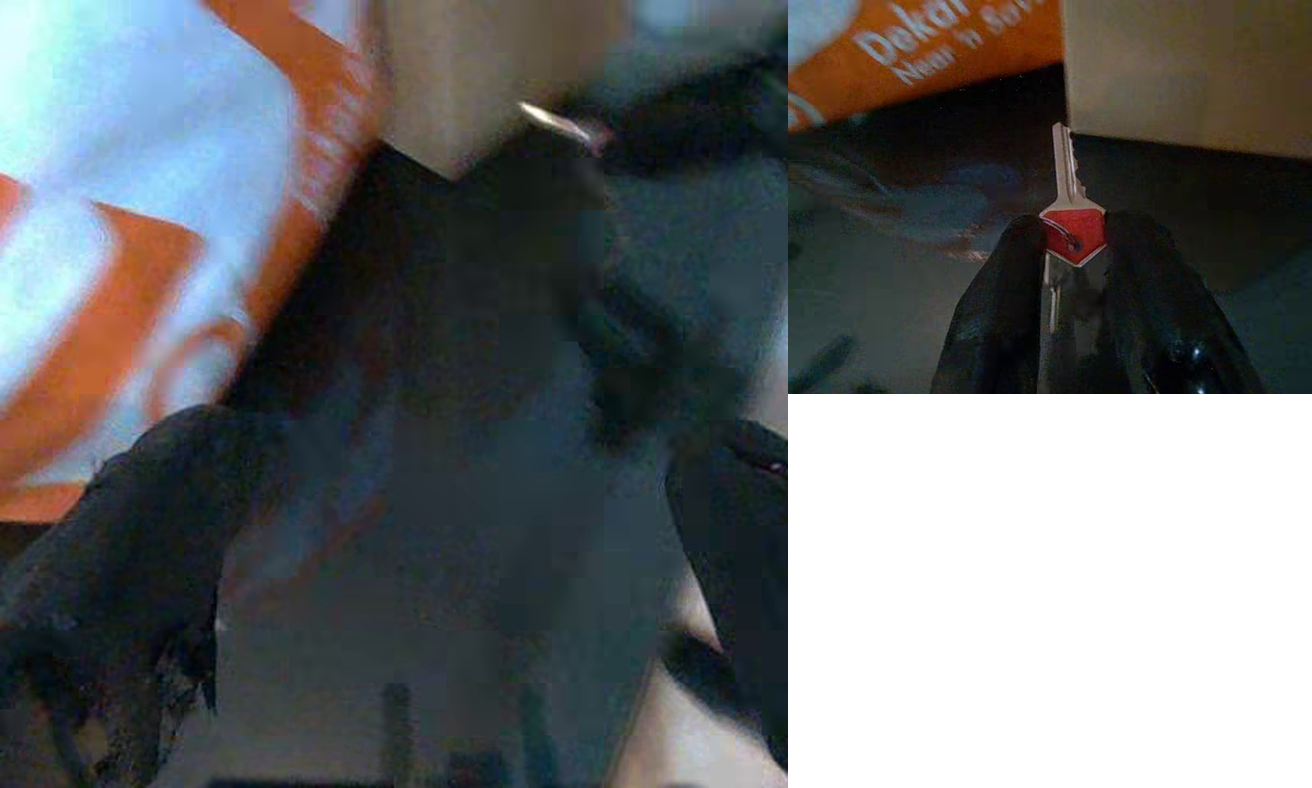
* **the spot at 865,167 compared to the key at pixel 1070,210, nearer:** The key at pixel 1070,210
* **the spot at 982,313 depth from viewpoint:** 6 cm
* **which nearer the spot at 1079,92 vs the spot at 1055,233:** The spot at 1055,233
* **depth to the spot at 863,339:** 14 cm
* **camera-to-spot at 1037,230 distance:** 9 cm
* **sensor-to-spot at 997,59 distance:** 18 cm
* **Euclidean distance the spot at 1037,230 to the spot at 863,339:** 11 cm
